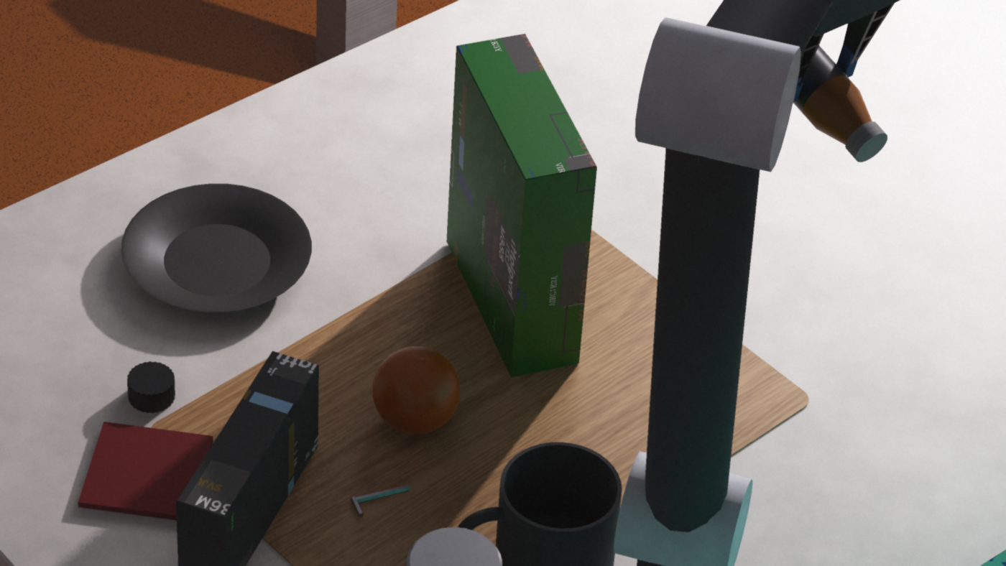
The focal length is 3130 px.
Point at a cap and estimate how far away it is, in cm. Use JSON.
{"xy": [151, 387], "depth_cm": 238.4}
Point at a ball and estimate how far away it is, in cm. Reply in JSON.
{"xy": [416, 390], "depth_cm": 234.1}
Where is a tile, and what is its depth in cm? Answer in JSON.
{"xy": [141, 470], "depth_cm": 233.9}
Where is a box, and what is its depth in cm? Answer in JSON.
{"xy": [250, 466], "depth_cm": 223.4}
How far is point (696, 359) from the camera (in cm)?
196.5
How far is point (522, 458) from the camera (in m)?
2.270
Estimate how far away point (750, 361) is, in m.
2.463
